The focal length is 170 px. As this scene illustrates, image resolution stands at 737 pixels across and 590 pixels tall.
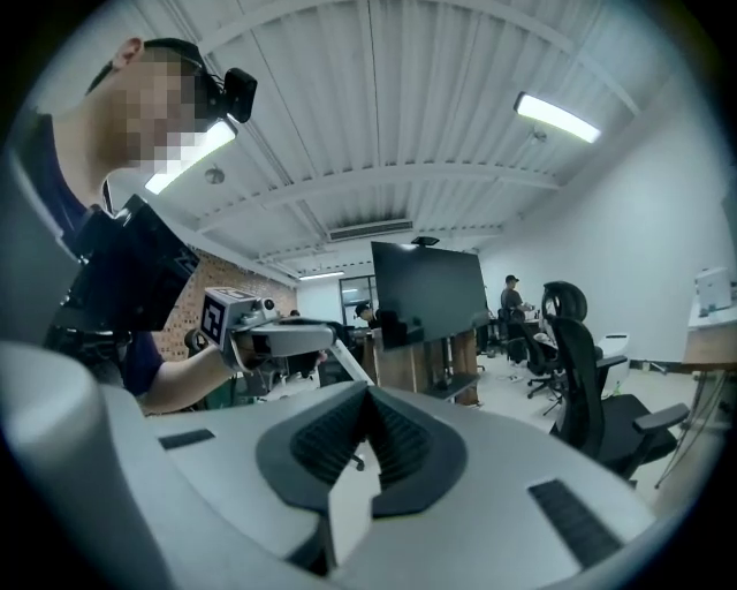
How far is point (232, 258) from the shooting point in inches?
108.12

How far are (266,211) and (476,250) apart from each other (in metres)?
4.964

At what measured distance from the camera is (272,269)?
390.3 cm

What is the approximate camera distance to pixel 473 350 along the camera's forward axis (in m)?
1.490

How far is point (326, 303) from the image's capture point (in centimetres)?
426.5

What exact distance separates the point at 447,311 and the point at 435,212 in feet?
7.514

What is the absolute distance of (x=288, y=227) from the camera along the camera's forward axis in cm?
278.6

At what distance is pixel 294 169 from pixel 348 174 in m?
0.638

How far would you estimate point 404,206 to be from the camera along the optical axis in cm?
263.3

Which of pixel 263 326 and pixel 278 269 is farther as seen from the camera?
pixel 278 269

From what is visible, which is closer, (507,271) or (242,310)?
(242,310)

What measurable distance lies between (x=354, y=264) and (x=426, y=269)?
3.051m

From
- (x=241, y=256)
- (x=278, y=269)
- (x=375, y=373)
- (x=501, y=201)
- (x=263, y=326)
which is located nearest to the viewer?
(x=263, y=326)

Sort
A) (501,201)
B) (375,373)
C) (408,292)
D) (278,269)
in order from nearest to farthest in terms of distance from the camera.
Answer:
(408,292) < (375,373) < (501,201) < (278,269)

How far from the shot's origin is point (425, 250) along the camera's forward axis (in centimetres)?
130.6

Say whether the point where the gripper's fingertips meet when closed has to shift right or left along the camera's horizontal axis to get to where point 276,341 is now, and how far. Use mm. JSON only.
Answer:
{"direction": "left", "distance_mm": 97}

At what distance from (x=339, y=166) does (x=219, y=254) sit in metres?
2.469

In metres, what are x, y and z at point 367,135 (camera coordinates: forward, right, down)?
(1.379, 0.013, -1.559)

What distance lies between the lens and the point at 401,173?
179.9 cm

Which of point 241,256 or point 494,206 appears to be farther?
point 241,256

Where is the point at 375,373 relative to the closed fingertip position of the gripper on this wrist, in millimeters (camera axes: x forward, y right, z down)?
(1603, 104, 795)

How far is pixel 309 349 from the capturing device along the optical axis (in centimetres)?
18.7

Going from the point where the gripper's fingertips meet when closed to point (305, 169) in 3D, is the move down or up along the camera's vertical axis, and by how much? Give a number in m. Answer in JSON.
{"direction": "up", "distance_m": 1.479}

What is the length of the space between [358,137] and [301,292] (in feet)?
12.177

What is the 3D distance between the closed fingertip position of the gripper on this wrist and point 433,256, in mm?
1380

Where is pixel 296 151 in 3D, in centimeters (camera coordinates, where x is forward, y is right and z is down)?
(144.5, -72.9, -146.7)

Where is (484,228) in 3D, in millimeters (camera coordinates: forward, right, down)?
(3361, 2653, -1439)
